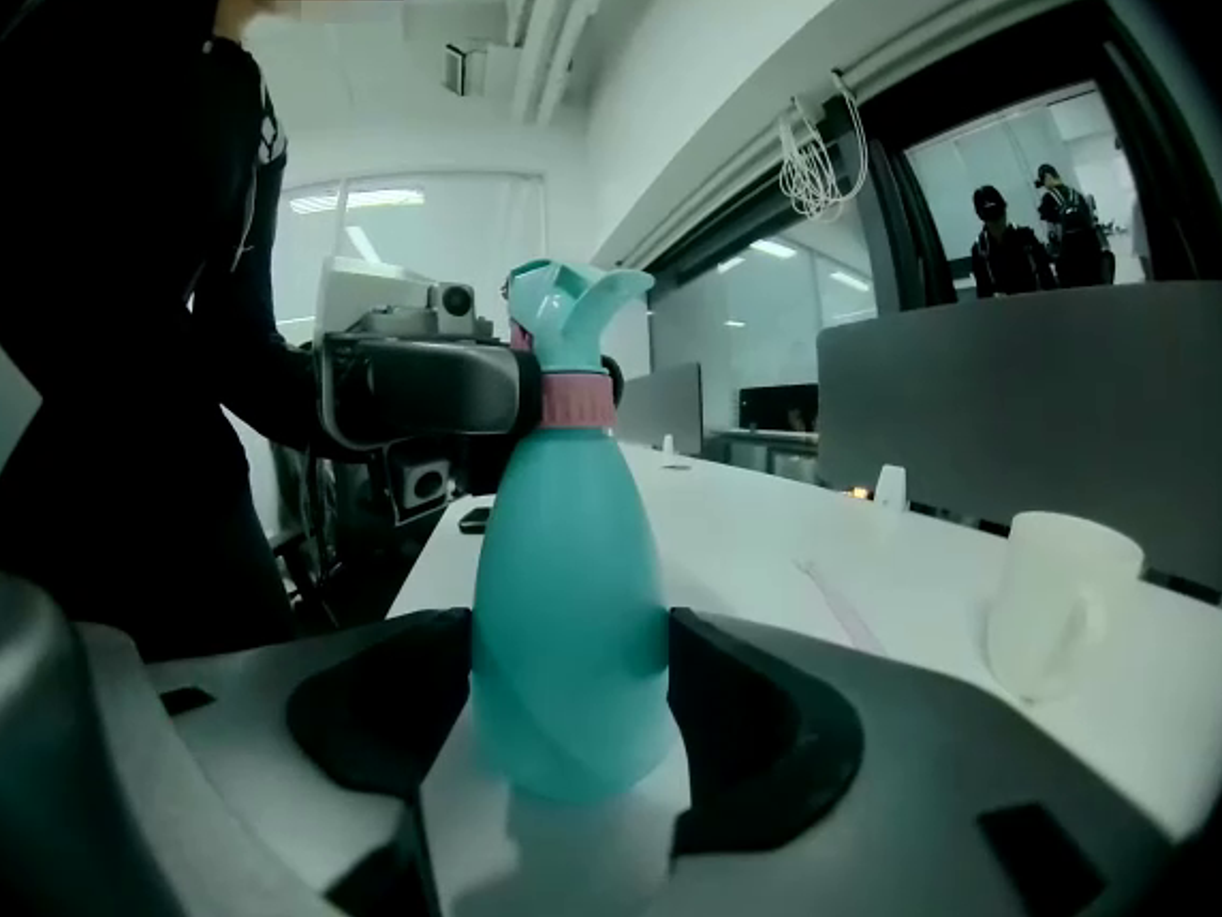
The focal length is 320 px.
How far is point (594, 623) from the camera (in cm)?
7.3
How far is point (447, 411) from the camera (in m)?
0.09
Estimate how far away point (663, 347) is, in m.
1.84
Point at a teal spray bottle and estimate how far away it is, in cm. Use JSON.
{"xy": [567, 610], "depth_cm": 7.3}
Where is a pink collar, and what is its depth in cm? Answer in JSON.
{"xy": [573, 400], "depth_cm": 8.5}
